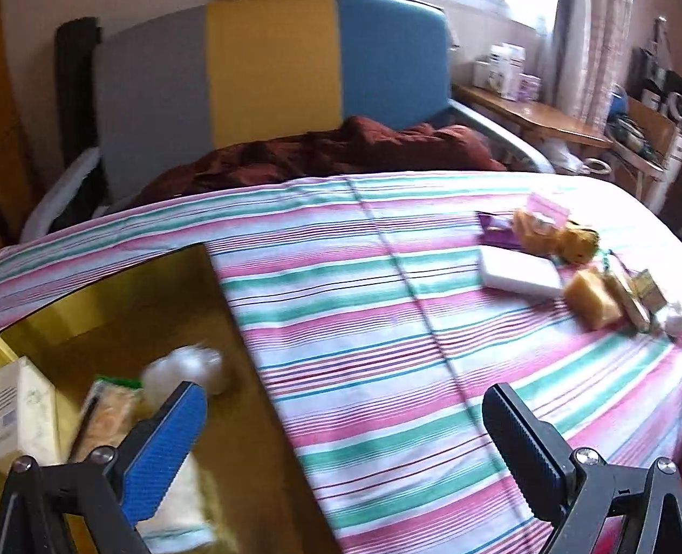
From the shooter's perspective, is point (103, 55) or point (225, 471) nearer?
point (225, 471)

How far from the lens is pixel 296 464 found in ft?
0.522

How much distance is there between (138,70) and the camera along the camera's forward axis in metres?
0.695

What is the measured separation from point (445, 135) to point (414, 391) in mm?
525

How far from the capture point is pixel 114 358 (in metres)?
0.253

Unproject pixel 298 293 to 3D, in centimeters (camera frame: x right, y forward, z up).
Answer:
(-4.1, 31.9, -1.6)

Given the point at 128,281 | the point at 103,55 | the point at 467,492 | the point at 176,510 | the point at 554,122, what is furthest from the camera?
the point at 554,122

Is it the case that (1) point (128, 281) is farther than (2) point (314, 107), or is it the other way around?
(2) point (314, 107)

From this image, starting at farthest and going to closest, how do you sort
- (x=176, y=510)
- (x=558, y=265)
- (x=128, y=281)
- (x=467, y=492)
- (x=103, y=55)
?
(x=103, y=55)
(x=558, y=265)
(x=128, y=281)
(x=467, y=492)
(x=176, y=510)

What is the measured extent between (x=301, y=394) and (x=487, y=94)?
134.4cm

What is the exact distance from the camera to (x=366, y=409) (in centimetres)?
23.2

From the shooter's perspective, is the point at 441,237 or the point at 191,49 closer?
the point at 441,237

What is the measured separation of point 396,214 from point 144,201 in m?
0.557

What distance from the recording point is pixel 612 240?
430 mm

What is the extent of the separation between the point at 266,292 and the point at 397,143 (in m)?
0.489

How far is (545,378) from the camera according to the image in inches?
9.81

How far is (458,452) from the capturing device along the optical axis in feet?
0.670

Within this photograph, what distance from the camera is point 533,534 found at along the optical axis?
0.487 ft

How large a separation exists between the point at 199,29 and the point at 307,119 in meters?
0.447

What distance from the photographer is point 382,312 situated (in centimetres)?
30.3

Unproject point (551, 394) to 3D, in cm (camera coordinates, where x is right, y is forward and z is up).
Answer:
(18.6, 23.6, -10.3)

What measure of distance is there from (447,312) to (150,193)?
66.3 cm

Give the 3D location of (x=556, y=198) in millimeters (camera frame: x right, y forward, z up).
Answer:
(403, 515, 151)
